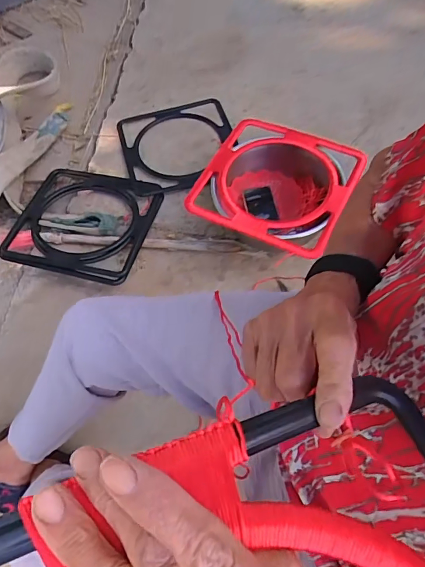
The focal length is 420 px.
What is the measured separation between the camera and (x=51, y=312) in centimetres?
101.6

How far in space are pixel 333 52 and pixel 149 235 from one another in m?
0.877

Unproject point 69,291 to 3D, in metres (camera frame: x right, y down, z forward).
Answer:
(-0.358, 0.021, 1.035)

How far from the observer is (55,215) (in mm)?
1133

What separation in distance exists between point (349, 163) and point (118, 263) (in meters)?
0.718

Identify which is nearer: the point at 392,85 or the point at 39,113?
the point at 392,85

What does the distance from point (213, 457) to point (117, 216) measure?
998 millimetres

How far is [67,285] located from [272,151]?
61.3cm

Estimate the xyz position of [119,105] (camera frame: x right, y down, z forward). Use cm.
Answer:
(-29.8, -57.3, 133.8)

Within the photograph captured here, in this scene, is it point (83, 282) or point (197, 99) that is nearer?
point (83, 282)

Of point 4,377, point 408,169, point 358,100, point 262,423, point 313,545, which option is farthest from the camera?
point 358,100

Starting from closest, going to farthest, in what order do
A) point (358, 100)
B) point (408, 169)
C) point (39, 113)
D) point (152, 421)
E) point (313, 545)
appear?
point (313, 545)
point (408, 169)
point (152, 421)
point (358, 100)
point (39, 113)

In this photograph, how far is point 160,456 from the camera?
0.194 metres

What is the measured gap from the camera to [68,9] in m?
1.653

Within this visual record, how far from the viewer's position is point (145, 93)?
53.41 inches

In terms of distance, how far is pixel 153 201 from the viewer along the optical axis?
1.139 m

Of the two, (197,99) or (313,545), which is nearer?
(313,545)

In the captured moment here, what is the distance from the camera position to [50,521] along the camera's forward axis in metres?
0.156

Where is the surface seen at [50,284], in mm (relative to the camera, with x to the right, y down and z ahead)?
(-408, 4, 1046)

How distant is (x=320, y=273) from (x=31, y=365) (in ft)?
2.720

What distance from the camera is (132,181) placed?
1179 millimetres

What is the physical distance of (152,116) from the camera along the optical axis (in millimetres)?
1295

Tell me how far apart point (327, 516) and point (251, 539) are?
3.9cm
